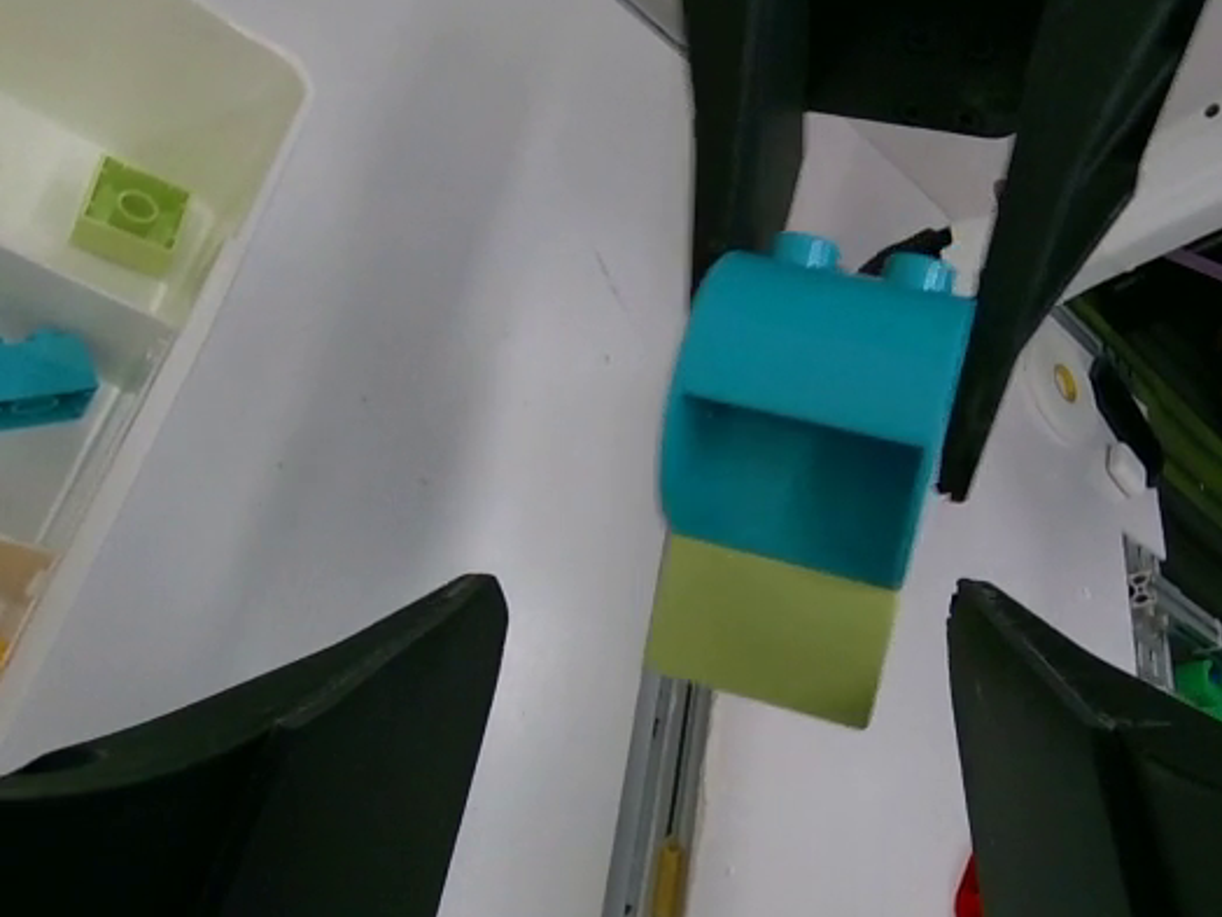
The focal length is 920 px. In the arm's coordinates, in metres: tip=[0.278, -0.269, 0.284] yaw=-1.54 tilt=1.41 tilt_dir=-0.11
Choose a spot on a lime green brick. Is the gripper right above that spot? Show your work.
Lime green brick: at (770, 631)
Going straight down, the gripper lands at: (246, 794)
Offset right in the picture ~ -0.011 m (measured parallel to the ground, though from here the point appears right of the landing spot)
Offset up in the picture ~ -0.015 m (measured parallel to the ground, though from here the point appears above the landing spot)
Picture right, in the arm's axes = (cos(yaw), sin(yaw)) = (cos(-1.54), sin(-1.54)) = (0.031, -1.000)
Picture up, in the arm's axes = (-sin(yaw), cos(yaw)) = (1.000, 0.031)
Move = offset right * picture right + offset up * picture up = -0.011 * (0.031, -1.000) + (-0.015) * (1.000, 0.031) = (-0.015, 0.011) m
Target = tip + move = (0.278, -0.269) + (-0.015, 0.011) = (0.263, -0.258) m
Length of the move = sqrt((-0.015)**2 + 0.011**2) = 0.019 m
Lined up (within 0.02 m)? 0.019 < 0.02, so yes
